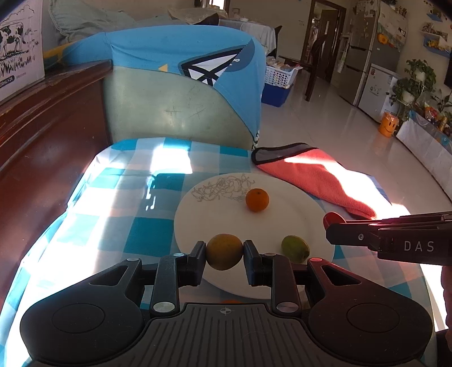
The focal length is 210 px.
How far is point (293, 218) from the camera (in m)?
0.282
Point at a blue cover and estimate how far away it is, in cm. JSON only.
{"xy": [160, 47], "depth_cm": 28.8}
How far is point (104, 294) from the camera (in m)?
0.061
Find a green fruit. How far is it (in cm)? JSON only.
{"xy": [295, 248], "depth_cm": 21.6}
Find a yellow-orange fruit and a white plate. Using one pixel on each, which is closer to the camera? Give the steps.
Yellow-orange fruit: pixel (224, 252), depth: about 13.4 cm
White plate: pixel (198, 214), depth: about 26.3 cm
Comparison: 13.4 < 26.3
Answer: yellow-orange fruit
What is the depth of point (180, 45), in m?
0.290
